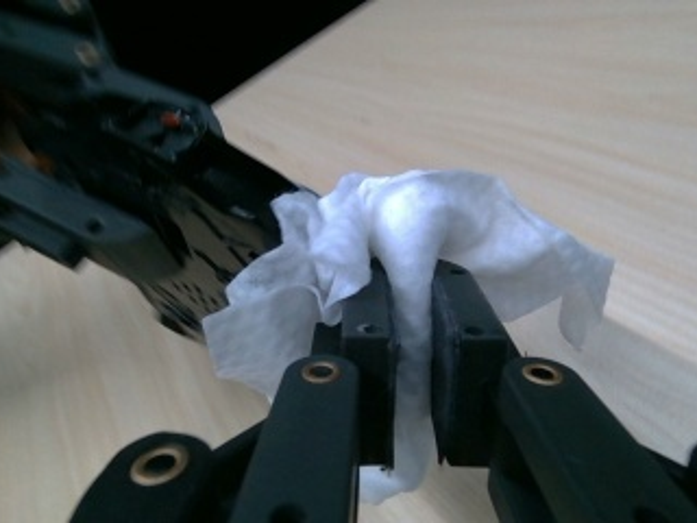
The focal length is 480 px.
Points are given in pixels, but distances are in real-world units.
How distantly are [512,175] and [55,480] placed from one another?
26.5 cm

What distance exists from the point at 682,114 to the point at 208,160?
0.753ft

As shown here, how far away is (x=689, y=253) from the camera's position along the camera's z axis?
0.174m

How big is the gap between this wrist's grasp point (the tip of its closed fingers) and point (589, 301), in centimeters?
6.0

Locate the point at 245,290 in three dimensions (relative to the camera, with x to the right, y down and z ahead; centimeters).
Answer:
(-2.2, 0.6, 10.0)

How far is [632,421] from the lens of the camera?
0.472ft

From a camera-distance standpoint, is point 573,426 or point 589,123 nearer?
point 573,426

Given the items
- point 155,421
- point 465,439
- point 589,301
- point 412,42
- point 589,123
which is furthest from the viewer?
point 412,42

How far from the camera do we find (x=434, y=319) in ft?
0.283

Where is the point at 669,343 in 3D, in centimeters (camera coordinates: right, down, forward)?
(10.7, 2.7, 15.5)

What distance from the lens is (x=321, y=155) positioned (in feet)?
1.108

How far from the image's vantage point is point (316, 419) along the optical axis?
0.058 metres

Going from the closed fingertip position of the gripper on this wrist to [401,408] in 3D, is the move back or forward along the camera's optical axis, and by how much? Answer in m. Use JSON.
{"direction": "back", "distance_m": 0.022}

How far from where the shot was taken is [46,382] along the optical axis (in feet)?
0.903

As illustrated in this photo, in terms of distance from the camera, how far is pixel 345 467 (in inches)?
1.99

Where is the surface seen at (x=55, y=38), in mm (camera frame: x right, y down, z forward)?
(-79, -60, 128)

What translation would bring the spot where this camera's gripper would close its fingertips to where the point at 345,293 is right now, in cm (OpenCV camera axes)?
(-1.1, -0.1, -2.4)

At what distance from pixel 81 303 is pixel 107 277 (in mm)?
24

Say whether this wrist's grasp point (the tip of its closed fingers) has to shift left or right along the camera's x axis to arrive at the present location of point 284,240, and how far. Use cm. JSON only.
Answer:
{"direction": "left", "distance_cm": 2.4}

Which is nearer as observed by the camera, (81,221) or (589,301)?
(81,221)

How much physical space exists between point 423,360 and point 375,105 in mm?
303

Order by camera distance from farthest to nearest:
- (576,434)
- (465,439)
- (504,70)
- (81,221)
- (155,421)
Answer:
(504,70) → (155,421) → (81,221) → (465,439) → (576,434)

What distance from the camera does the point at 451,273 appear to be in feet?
0.310

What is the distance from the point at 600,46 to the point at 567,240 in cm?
25.1

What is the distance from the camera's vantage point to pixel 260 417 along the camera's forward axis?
20.0 cm

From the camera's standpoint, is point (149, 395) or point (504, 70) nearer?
point (149, 395)
